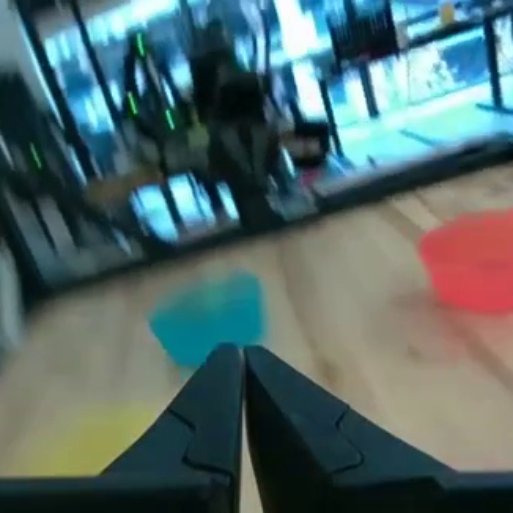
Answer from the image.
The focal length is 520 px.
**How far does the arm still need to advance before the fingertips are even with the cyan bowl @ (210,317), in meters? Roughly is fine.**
0.33 meters

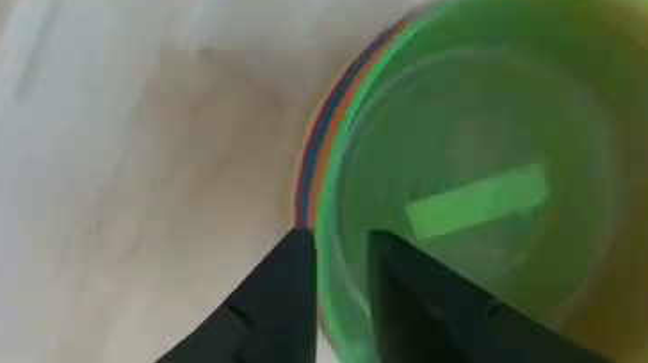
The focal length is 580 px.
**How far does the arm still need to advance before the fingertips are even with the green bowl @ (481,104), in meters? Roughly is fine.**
0.07 meters

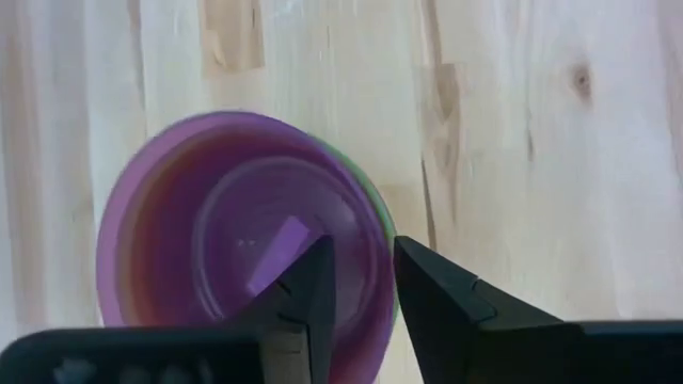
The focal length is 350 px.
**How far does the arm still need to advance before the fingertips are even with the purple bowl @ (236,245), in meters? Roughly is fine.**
0.03 meters

